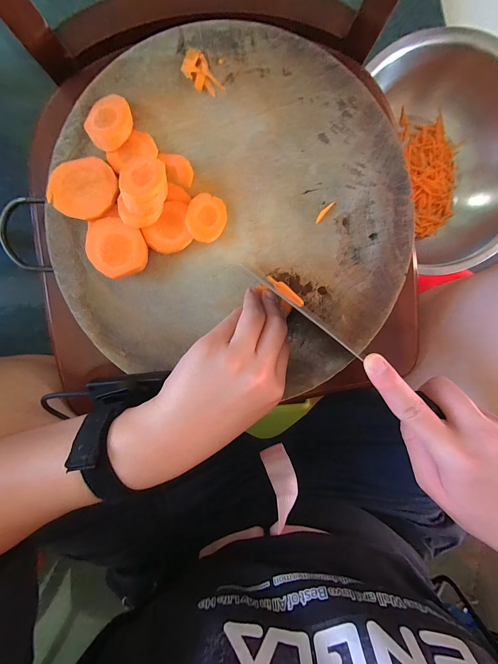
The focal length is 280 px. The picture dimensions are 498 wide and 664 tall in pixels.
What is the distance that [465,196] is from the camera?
1.720ft

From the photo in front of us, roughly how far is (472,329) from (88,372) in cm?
45.6

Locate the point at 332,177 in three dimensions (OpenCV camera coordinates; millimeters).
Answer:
(78, -145, 259)

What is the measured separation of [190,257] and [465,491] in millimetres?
284

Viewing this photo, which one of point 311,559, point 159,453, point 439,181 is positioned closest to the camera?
point 159,453

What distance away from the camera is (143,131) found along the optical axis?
243 mm

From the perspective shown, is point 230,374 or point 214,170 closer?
point 230,374

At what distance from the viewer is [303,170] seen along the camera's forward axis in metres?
0.258

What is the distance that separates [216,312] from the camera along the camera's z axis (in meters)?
0.276

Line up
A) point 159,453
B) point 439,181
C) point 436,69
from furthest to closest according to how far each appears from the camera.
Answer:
1. point 439,181
2. point 436,69
3. point 159,453

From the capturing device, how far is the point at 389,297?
28.0 centimetres

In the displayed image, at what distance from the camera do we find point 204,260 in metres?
0.269

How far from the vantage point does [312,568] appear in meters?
0.262

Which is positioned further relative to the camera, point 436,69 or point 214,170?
point 436,69

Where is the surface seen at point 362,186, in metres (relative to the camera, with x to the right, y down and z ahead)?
(0.107, -0.137, 0.261)

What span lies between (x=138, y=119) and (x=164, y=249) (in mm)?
114

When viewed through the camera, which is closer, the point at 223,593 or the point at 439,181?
the point at 223,593

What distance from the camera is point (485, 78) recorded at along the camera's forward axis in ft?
1.363

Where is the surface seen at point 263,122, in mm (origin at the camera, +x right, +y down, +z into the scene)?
(13, -191, 251)

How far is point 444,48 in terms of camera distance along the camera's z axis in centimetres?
38.5

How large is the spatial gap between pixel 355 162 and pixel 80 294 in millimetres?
288

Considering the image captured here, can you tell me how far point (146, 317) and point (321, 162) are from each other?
22.1cm

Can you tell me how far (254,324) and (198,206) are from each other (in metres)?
0.123
